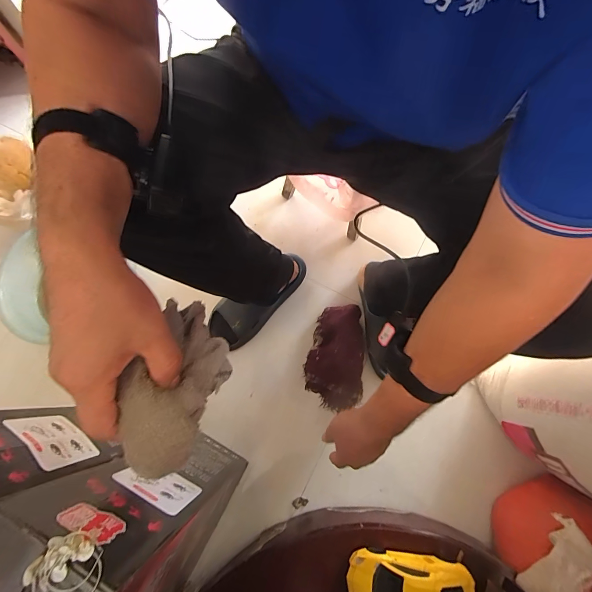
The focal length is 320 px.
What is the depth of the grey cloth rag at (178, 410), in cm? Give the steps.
Edges: (204, 306), (127, 465)
Physical span ≈ 15.7 cm
Span in pixels = sqrt((204 - 127)^2 + (465 - 306)^2) = 177 px
Depth = focal length * physical span / span in pixels = 320 * 15.7 / 177 = 28.4 cm
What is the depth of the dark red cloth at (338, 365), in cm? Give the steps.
Edges: (336, 305), (331, 411)
Physical span ≈ 23.9 cm
Span in pixels = sqrt((336 - 331)^2 + (411 - 305)^2) = 106 px
Depth = focal length * physical span / span in pixels = 320 * 23.9 / 106 = 72.2 cm
